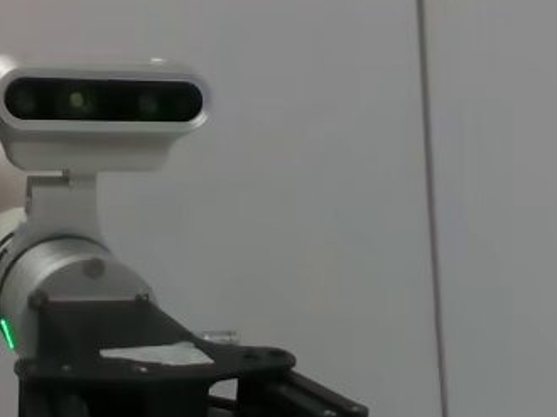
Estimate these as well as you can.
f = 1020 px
Seen from the camera, point (385, 115) lies at a depth of 76 centimeters.
The direct distance between point (385, 115) and point (350, 93) works out to 3 centimeters.
From where the picture was taken, point (350, 93) is about 75 centimeters away.
Point (375, 115) is at a depth of 75 centimeters.
Point (486, 49) and point (404, 372) are 25 centimeters apart.
